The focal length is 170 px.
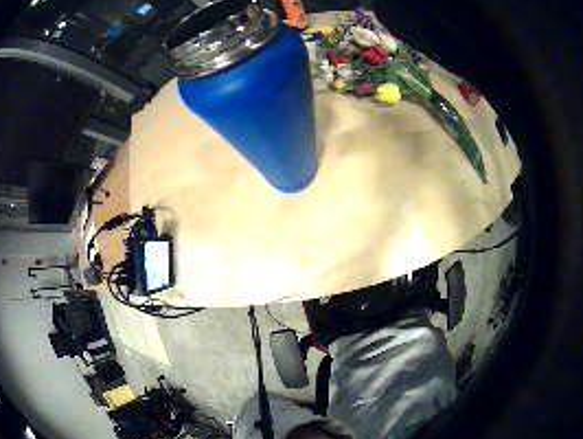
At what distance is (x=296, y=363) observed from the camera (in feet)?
1.181

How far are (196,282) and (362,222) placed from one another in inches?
12.44

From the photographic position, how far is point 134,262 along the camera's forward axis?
213mm

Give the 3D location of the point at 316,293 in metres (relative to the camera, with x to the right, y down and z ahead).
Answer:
(0.042, 0.112, 0.253)

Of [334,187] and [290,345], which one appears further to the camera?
[290,345]

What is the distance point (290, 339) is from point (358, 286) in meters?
0.243

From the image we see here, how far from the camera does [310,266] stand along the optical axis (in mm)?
256

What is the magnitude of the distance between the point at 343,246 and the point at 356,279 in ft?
0.176

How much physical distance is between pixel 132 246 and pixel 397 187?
44.9 cm

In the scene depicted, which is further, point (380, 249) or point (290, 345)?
point (290, 345)

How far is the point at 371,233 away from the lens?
24.3 cm

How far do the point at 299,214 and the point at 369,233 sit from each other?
0.107m

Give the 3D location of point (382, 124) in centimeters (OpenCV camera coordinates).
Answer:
(15.1, -14.8, 23.9)

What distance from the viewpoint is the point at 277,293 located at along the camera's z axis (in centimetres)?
26.3

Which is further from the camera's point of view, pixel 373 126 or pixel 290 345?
pixel 290 345

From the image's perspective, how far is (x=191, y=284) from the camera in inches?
11.46

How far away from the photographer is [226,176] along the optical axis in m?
0.282

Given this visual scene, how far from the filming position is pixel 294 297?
25.8cm

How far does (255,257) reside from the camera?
0.271 metres

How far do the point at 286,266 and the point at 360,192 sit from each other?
0.157 metres

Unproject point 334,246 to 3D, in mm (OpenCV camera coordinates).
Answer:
(64, 39, 252)
